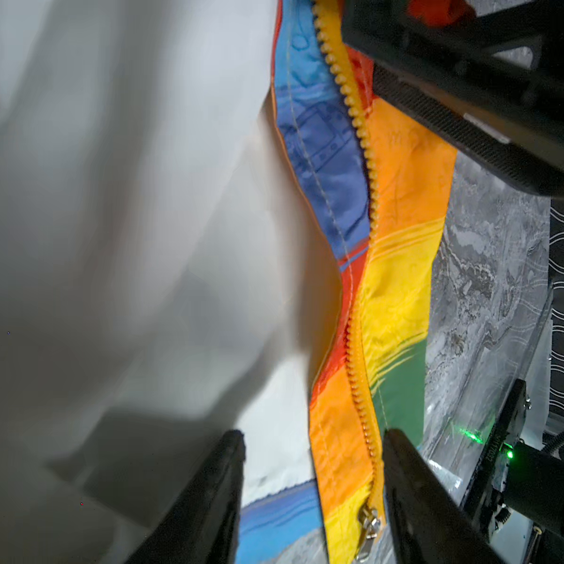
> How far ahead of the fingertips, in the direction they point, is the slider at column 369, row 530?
2.9 centimeters
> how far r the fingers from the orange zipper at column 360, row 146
9.6 centimeters
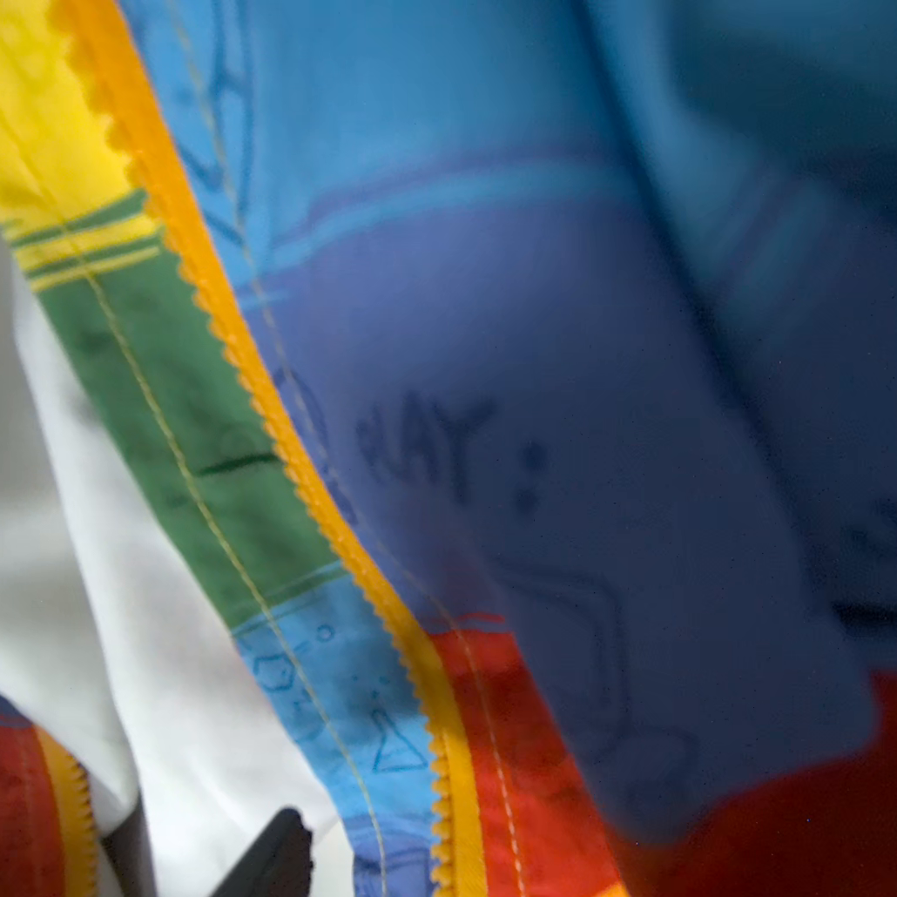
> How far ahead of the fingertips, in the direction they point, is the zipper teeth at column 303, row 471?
2.4 centimeters
